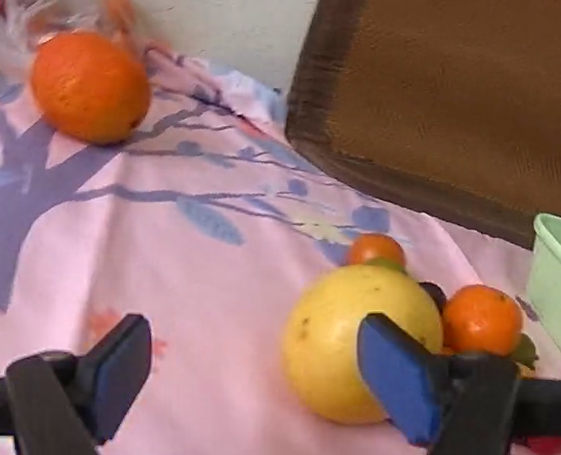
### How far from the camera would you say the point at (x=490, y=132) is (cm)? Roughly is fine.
53 centimetres

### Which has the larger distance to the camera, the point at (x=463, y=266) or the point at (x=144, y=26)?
the point at (x=144, y=26)

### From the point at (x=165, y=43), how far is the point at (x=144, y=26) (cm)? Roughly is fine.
2 centimetres

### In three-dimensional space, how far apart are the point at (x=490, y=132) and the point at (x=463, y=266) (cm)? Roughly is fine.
20 centimetres

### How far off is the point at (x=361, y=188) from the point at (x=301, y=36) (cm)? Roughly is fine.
15 centimetres

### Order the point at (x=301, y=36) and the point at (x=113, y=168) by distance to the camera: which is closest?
the point at (x=113, y=168)

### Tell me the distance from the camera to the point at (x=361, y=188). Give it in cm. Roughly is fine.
46 centimetres

